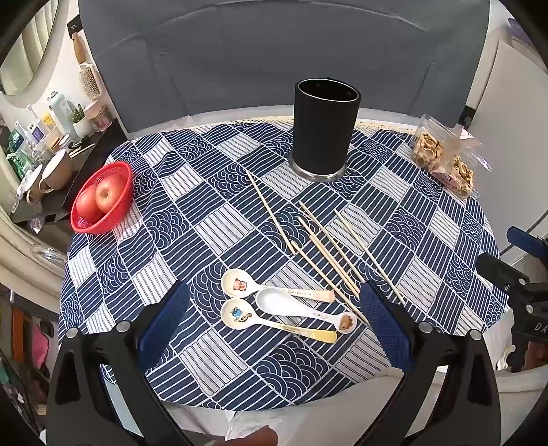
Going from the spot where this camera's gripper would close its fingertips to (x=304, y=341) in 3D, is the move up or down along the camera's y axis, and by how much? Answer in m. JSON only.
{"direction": "down", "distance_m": 0.120}

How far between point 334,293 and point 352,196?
7.00 inches

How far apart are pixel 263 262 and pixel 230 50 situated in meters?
0.486

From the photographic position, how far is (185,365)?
22.4cm

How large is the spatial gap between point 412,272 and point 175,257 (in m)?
0.384

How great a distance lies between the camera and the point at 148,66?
36.7 cm

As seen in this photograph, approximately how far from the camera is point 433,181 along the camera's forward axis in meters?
0.385

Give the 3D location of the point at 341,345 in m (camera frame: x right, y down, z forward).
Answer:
(0.091, 0.162, 0.237)

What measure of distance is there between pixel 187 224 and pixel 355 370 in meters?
0.345

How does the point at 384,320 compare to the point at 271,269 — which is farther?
the point at 271,269

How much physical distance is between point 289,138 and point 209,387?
0.493 m

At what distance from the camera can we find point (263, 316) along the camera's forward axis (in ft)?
0.866

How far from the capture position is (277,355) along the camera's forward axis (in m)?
0.235

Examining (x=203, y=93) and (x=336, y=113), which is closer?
(x=336, y=113)

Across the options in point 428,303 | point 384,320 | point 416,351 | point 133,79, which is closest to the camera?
point 416,351

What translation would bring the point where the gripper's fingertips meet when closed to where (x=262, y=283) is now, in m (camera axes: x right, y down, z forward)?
(-0.015, 0.050, 0.158)

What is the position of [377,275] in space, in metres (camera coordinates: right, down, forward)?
(0.158, 0.079, 0.286)

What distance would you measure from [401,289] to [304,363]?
0.181 metres

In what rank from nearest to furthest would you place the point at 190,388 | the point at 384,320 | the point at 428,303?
the point at 384,320, the point at 190,388, the point at 428,303

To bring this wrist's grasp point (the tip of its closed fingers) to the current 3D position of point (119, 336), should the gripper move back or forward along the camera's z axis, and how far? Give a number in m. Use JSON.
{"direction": "back", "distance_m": 0.073}

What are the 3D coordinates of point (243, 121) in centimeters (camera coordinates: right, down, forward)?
(-7.8, -26.1, 49.8)

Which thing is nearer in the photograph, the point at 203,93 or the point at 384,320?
the point at 384,320

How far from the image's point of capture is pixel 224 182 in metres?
0.390

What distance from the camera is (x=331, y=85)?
1.002 ft

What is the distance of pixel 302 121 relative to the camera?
302 millimetres

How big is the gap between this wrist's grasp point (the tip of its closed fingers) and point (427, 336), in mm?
96

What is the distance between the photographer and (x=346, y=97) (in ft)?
0.989
